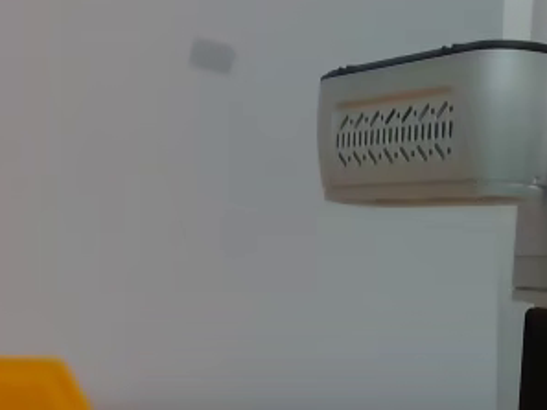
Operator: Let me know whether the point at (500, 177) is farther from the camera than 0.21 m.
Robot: Yes
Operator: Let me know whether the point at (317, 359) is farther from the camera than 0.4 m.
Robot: Yes
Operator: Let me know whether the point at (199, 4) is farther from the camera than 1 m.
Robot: No
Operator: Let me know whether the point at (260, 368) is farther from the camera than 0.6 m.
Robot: Yes
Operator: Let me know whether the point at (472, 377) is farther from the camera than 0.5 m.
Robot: Yes
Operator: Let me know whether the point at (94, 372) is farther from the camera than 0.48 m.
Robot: Yes
